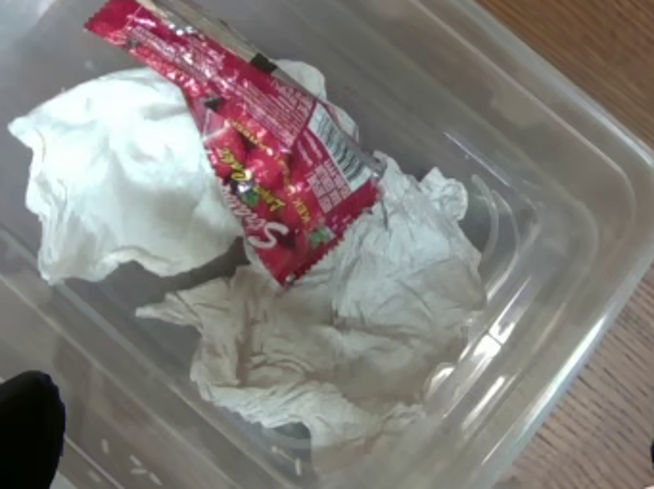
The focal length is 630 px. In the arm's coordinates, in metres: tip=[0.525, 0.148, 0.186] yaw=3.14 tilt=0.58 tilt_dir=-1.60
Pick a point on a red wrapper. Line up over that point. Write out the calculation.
Red wrapper: at (292, 167)
Spot straight below the gripper: (351, 318)
Error right in the image ≈ -0.024 m
Error up in the image ≈ 0.061 m
Image right, in the arm's axes = (cos(yaw), sin(yaw)) = (cos(3.14), sin(3.14)) = (-1.000, 0.002)
Image up, in the arm's axes = (-sin(yaw), cos(yaw)) = (-0.002, -1.000)
Move = error right × image right + error up × image up = -0.024 × (-1.000, 0.002) + 0.061 × (-0.002, -1.000) = (0.024, -0.061) m
Target = tip + move = (0.525, 0.148) + (0.024, -0.061) = (0.549, 0.087) m
Length of the move = √(0.024² + (-0.061)²) = 0.066 m
Lined up to begin with (within 0.02 m)? 0.066 ≥ 0.02, so no
